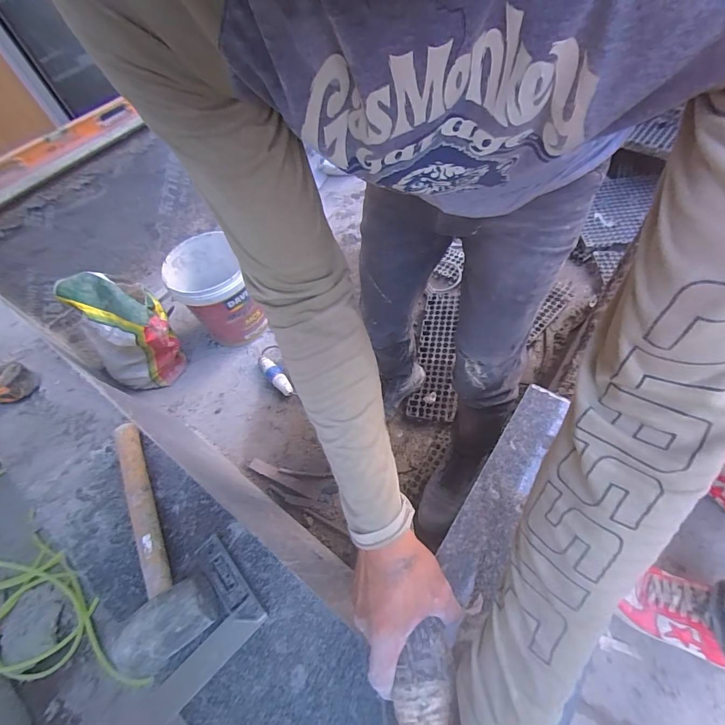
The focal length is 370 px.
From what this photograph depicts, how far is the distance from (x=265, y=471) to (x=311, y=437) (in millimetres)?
176

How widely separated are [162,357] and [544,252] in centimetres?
129.0

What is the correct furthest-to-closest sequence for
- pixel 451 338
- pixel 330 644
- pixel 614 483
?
pixel 451 338, pixel 330 644, pixel 614 483

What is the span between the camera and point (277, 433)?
1.234m

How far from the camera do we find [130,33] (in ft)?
0.608

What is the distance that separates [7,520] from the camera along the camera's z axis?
1020 mm

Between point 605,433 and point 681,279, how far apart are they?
0.112 m

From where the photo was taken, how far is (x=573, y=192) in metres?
0.471

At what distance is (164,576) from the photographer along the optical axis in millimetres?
446

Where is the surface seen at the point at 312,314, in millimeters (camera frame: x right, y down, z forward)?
(-47, -44, 338)

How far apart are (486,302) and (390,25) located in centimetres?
45.2

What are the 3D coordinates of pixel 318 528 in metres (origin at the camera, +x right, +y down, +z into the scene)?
(-0.125, 0.473, 1.044)

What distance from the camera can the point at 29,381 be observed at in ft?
2.244

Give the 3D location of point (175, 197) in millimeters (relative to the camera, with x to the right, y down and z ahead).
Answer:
(-845, -745, 1654)

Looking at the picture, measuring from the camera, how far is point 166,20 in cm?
17.7

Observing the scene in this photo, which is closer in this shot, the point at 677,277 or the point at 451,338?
the point at 677,277

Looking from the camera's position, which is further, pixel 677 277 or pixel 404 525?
pixel 404 525

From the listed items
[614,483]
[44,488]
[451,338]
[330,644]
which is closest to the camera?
[614,483]

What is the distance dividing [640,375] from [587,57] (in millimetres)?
170

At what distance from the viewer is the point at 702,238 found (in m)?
0.168

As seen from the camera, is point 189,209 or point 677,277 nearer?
point 677,277

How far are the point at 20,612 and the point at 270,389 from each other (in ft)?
2.677

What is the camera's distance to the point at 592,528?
249 millimetres
